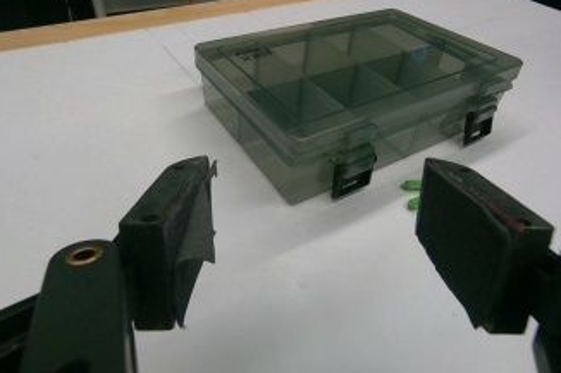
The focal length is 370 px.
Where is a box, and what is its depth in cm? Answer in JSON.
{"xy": [419, 97], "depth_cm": 22.6}
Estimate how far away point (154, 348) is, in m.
0.15
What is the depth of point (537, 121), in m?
0.31
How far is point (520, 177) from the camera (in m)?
0.25
